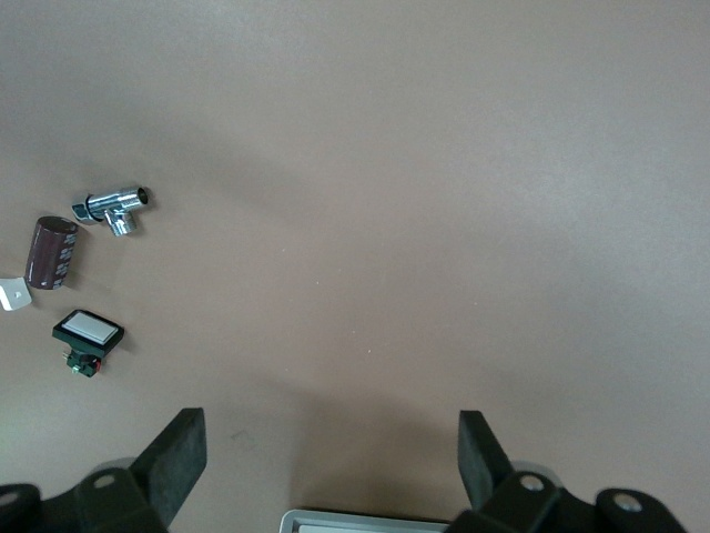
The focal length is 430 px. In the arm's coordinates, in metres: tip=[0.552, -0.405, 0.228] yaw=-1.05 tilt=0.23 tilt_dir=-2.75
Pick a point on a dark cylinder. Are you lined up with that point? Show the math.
Dark cylinder: at (56, 232)
Where the gripper would land: (354, 258)
Error right in the image ≈ -0.254 m
Error up in the image ≈ 0.033 m
Image right, in the arm's axes = (cos(yaw), sin(yaw)) = (cos(-1.05), sin(-1.05)) = (0.498, -0.867)
Image up, in the arm's axes = (-sin(yaw), cos(yaw)) = (0.867, 0.498)
Move = error right * image right + error up * image up = -0.254 * (0.498, -0.867) + 0.033 * (0.867, 0.498) = (-0.098, 0.237) m
Target = tip + move = (0.552, -0.405) + (-0.098, 0.237) = (0.454, -0.168) m
Distance to move = sqrt((-0.098)^2 + 0.237^2) = 0.256 m
Lined up (within 0.02 m)? 0.256 >= 0.02, so no
